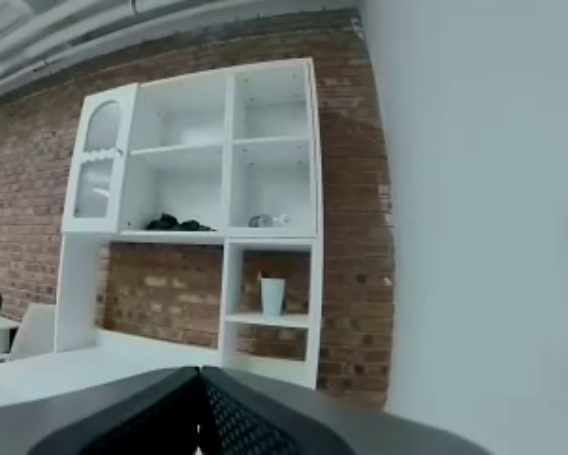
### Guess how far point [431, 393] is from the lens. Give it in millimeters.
About 713 mm.

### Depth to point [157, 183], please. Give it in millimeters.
The camera is 1189 mm from point [157, 183].

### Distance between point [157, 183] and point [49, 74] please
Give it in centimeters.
Estimated: 157.9 cm.

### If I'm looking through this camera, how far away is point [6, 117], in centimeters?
Maybe 151.8 cm.

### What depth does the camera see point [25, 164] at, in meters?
That's 1.402 m.

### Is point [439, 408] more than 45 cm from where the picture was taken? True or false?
true

